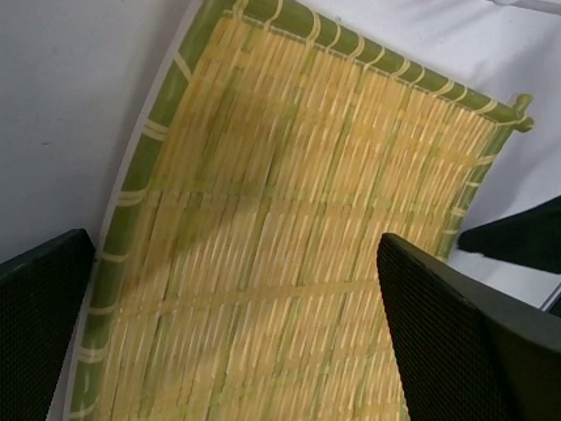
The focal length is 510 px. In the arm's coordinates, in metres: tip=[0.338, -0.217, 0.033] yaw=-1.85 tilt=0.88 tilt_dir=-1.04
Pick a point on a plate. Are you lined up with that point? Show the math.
Plate: at (233, 254)
Going straight down, the gripper lands at: (192, 222)
Offset right in the picture ~ 0.017 m
Offset up in the picture ~ -0.017 m
Picture right, in the arm's axes = (cos(yaw), sin(yaw)) = (cos(-1.85), sin(-1.85)) = (-0.276, -0.961)
Picture up, in the arm's axes = (-sin(yaw), cos(yaw)) = (0.961, -0.276)
Move = offset right * picture right + offset up * picture up = 0.017 * (-0.276, -0.961) + (-0.017) * (0.961, -0.276) = (-0.021, -0.012) m
New position = tip + move = (0.338, -0.217) + (-0.021, -0.012) = (0.317, -0.229) m
Length of the move = sqrt((-0.021)**2 + (-0.012)**2) = 0.024 m
Lined up (within 0.02 m)? 0.024 >= 0.02, so no
